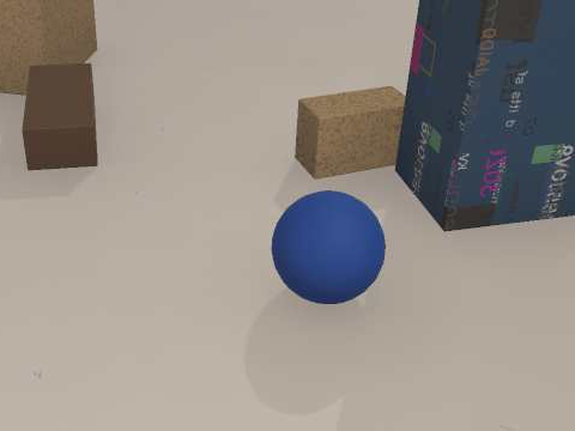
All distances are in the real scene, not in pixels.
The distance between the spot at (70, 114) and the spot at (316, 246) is 17 cm.
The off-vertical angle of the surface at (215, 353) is 90°.
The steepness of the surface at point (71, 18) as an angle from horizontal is 90°.
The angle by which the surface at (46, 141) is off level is 90°.
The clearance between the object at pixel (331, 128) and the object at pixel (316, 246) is 7 cm.
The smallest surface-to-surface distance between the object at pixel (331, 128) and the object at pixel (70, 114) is 10 cm.
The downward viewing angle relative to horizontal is 33°.
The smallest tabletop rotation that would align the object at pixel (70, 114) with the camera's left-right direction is 77°.
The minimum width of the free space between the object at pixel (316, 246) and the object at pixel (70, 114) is 12 cm.
